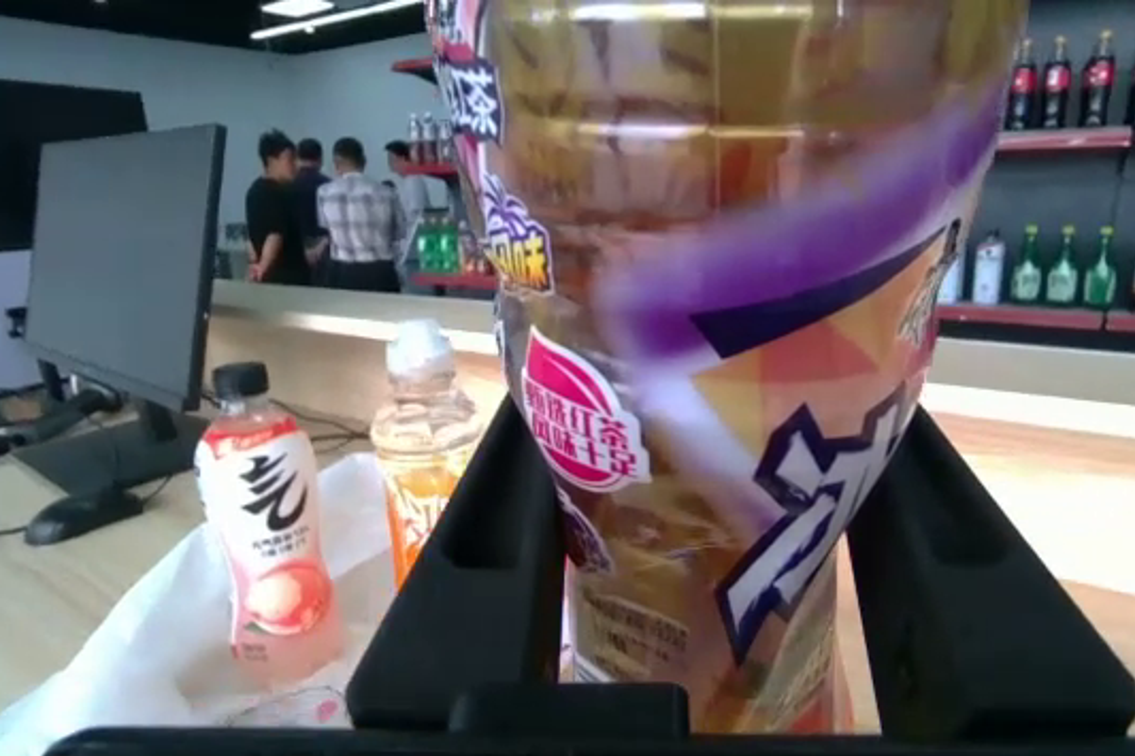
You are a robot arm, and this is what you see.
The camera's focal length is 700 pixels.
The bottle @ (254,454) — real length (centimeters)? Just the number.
21.1
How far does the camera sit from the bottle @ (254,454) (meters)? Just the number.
0.420
